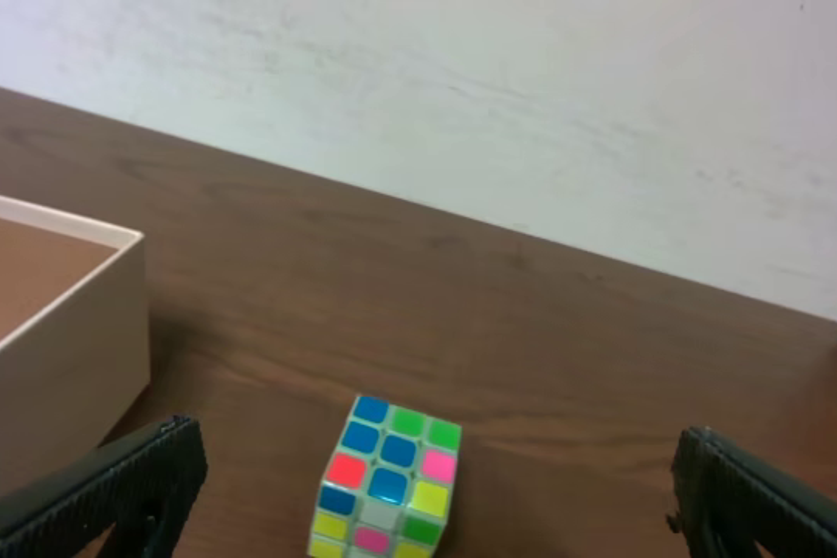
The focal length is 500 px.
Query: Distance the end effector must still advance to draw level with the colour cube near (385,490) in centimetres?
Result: About 8.4cm.
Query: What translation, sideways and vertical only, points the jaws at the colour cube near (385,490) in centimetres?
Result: Left by 2.1cm, down by 10.0cm.
